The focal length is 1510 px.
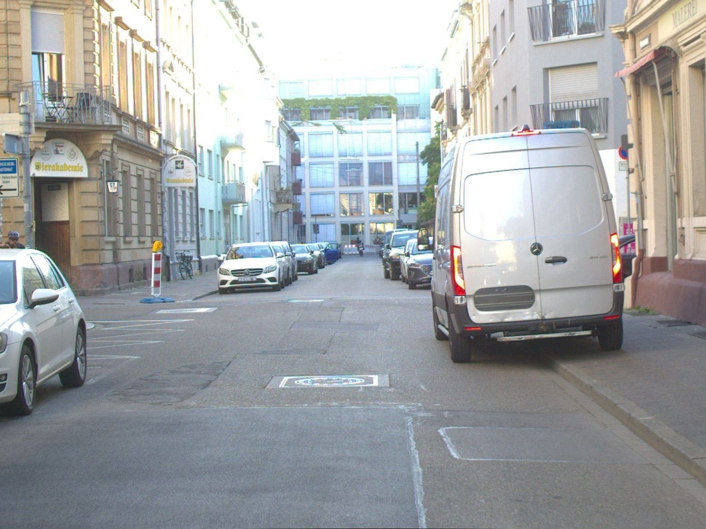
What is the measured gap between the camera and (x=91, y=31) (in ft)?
132

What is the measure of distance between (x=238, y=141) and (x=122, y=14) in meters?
32.6

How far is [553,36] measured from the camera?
132ft

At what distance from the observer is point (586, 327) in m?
16.9

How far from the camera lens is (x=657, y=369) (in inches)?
606

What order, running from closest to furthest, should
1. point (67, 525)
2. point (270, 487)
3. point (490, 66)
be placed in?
point (67, 525), point (270, 487), point (490, 66)

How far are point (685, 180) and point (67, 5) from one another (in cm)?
2103

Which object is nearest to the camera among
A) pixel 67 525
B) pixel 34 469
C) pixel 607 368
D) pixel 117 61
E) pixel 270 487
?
pixel 67 525

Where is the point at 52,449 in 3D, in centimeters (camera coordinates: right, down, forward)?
(-217, 132, 1091)

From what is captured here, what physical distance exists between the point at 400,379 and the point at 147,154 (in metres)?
32.9

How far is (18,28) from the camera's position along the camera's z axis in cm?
3885

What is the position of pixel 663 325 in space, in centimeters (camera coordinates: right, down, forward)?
(426, 83, 2073)

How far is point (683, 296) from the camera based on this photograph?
22.1 metres

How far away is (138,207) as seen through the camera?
45683 mm

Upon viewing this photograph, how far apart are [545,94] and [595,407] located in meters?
27.8

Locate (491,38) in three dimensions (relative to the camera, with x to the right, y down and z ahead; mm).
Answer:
(5596, -9098, 61060)

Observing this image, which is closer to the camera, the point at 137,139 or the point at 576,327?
the point at 576,327

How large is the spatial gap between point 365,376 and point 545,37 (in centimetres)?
2568

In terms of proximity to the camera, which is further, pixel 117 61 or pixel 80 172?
pixel 117 61

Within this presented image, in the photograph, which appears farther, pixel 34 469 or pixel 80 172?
pixel 80 172

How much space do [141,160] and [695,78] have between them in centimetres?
2780

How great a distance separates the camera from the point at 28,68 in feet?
128

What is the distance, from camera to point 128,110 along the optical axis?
143ft
